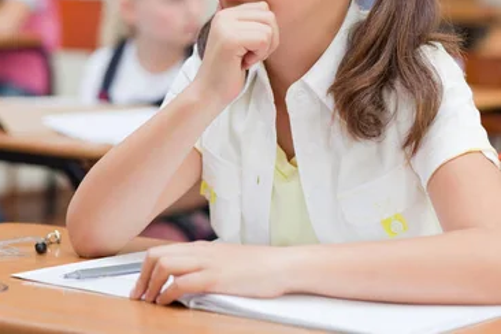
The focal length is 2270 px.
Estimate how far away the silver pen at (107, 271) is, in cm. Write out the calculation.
Edges: (63, 277), (141, 267)
Physical size across the line of sight: about 8.3 cm
Size in pixels = sqrt((141 - 63)^2 + (277 - 267)^2) = 79 px
Depth = focal length * physical size / size in pixels = 2270 * 8.3 / 79 = 238.5 cm
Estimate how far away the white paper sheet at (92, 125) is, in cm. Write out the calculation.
Edges: (42, 120), (154, 114)
Physical size across the line of sight: about 22.0 cm
Size in pixels = sqrt((154 - 42)^2 + (120 - 114)^2) = 112 px
Depth = focal length * physical size / size in pixels = 2270 * 22.0 / 112 = 445.9 cm
